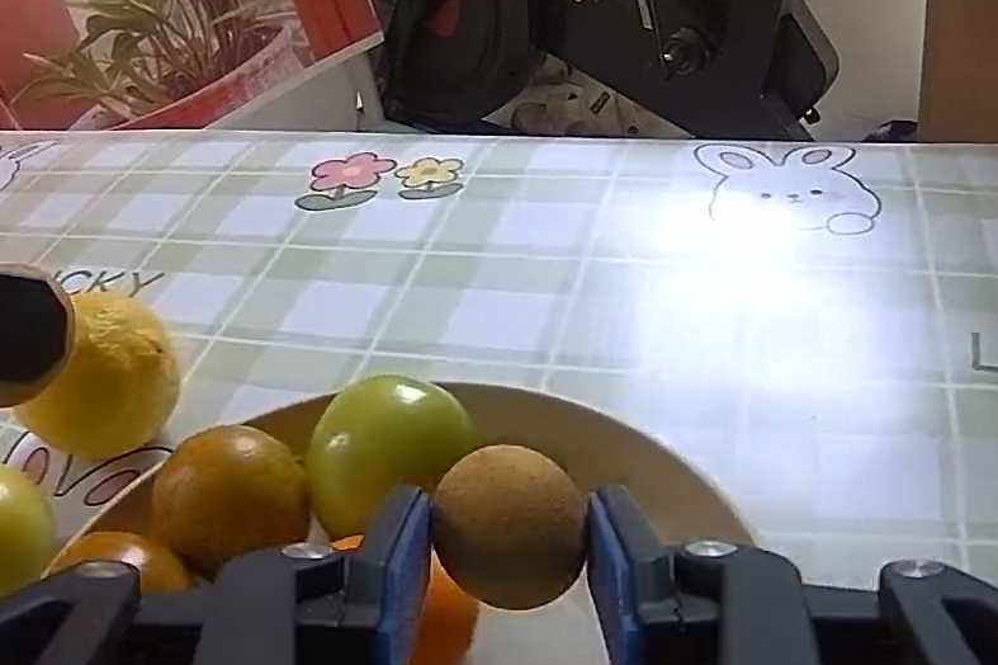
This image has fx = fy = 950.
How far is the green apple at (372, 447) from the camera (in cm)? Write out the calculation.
Actual span ≈ 4.4 cm
Opposite edges: (309, 488), (453, 395)
Apparent span = √((453 − 309)² + (488 − 395)²) = 171 px
Distance = focal length × actual span ÷ apparent span = 950 × 4.4 ÷ 171 = 24.4 cm
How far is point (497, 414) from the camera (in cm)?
25.9
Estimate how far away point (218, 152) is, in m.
0.478
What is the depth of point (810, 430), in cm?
26.6
